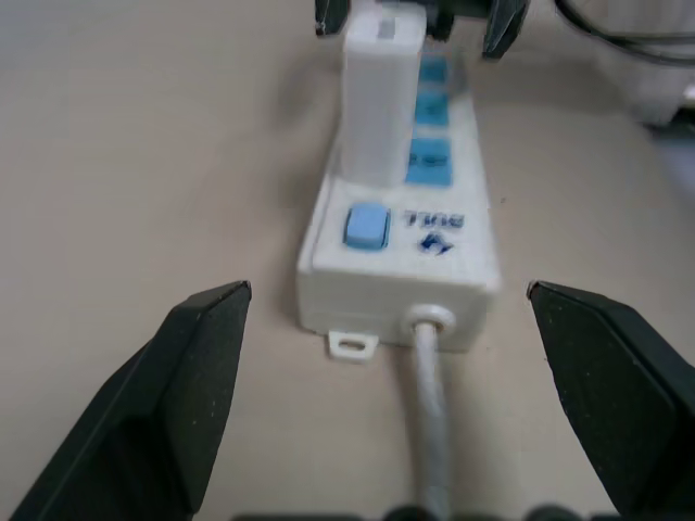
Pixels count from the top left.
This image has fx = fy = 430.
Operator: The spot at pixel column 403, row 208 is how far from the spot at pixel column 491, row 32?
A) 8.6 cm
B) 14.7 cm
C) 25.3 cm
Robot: A)
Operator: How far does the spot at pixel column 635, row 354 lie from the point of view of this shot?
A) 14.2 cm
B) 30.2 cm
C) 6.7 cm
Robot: C)
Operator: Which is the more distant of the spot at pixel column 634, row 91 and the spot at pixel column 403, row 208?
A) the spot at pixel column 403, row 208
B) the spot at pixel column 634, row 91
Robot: B)
